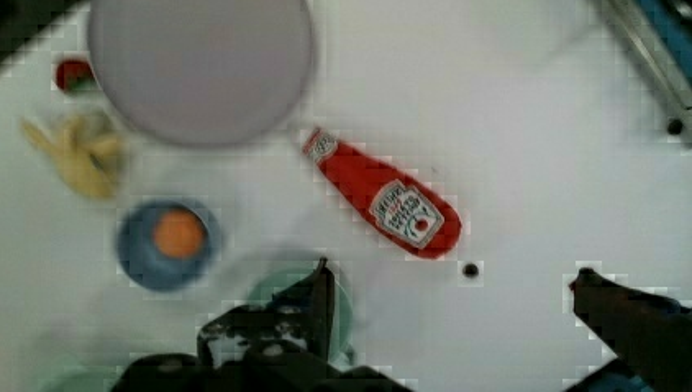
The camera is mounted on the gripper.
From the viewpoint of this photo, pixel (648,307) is 131 mm away.
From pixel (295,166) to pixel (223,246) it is 115 mm.
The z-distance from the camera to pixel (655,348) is 127 mm.
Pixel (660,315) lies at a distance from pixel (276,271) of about 443 mm.
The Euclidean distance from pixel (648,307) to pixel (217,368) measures 108 mm.
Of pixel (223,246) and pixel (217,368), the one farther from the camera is pixel (223,246).
